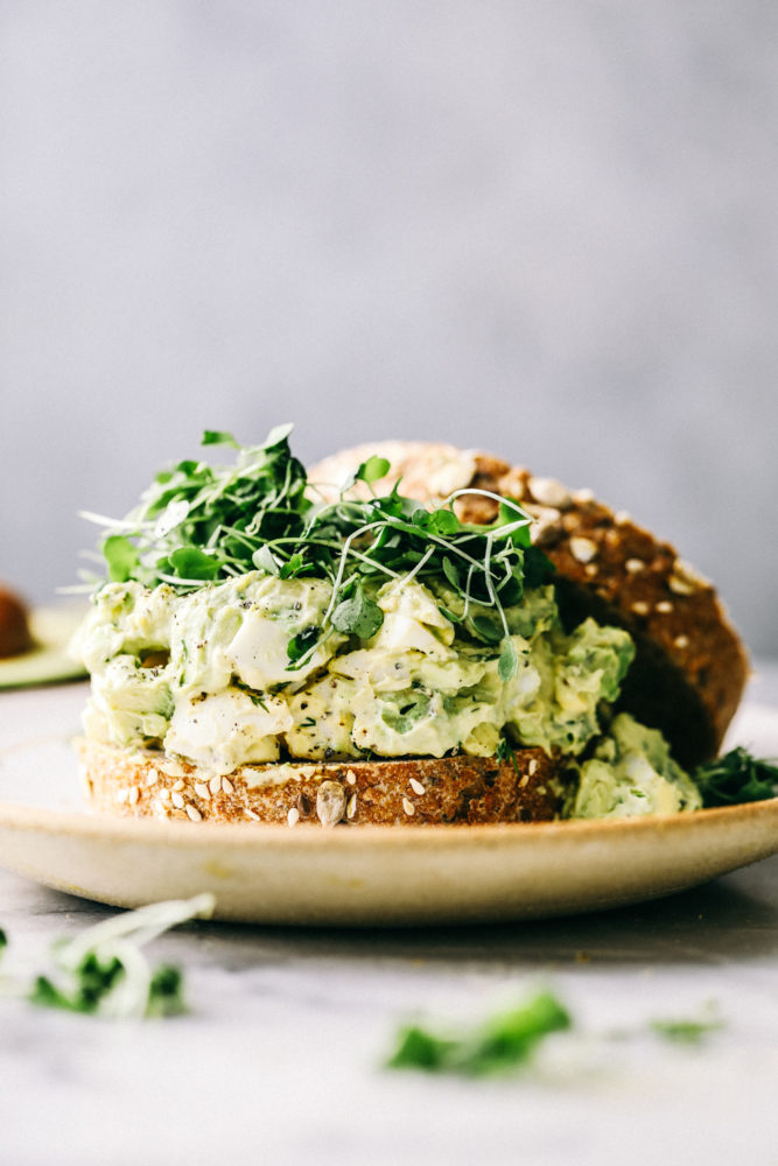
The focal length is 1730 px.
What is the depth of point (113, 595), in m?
0.385
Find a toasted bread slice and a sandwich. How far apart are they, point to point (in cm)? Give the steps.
Toasted bread slice: pixel (326, 787), depth ≈ 36.5 cm
Sandwich: pixel (397, 650), depth ≈ 35.8 cm
Difference across the image ≈ 3.3 cm
Depth difference = 36.5 - 35.8 = 0.7 cm
Straight-line distance = sqrt(difference across the image^2 + depth difference^2) = sqrt(3.3^2 + 0.7^2) = 3.4 cm
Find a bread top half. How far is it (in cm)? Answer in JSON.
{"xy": [596, 581], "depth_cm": 41.2}
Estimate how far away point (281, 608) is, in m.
0.363
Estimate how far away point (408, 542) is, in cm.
37.9
